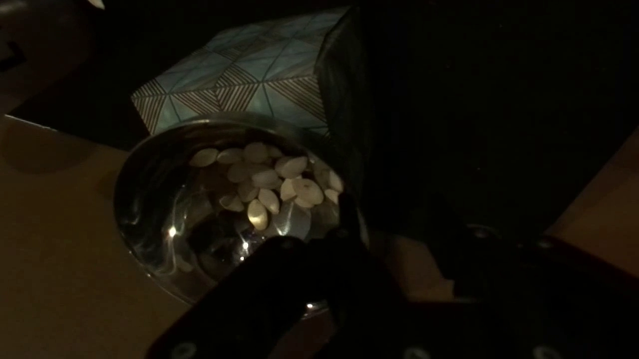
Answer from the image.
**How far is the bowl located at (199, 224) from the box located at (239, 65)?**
0.093 m

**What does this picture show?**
In a dimly lit scene, a shiny metal bowl holding pale, flat, oval pieces that look like seeds sits next to a patterned box, with a dark gripper in front.

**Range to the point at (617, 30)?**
0.243 m

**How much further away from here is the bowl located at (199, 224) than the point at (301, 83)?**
0.035 m

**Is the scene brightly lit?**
No, the scene is very dark.

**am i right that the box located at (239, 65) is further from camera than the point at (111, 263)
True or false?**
false

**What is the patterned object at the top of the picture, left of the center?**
A box with a geometric pattern

